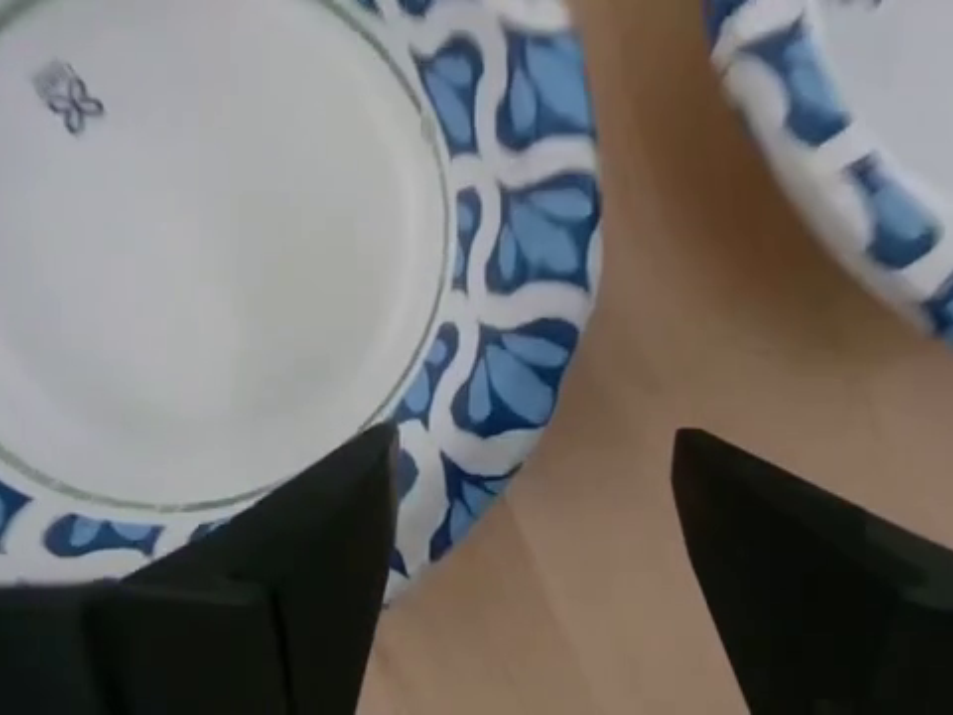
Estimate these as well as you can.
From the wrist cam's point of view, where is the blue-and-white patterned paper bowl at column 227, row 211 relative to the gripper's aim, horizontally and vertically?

left: 0.072 m / up: 0.034 m

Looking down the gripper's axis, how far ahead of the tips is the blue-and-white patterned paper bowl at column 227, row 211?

0.060 m

